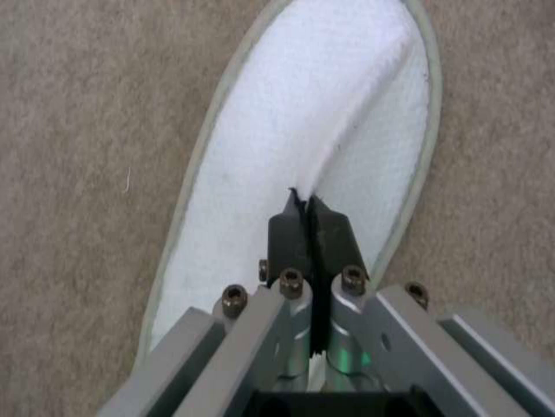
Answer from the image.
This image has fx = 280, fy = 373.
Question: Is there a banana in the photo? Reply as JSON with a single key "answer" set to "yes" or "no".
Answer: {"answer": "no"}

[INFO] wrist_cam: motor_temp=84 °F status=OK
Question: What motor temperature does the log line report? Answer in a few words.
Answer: 84 °F

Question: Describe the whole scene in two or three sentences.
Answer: A gripper with grey metal arms and black fingertips reaches in from the bottom of the photo. Its tips are at a raised fold of white fabric on an oblong, slipper-like item with a greyish edge. The item lies on a plain brownish carpet.

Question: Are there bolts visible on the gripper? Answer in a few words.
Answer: Yes, there are.

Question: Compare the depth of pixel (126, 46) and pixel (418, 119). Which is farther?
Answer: Pixel (126, 46) is the more distant one.

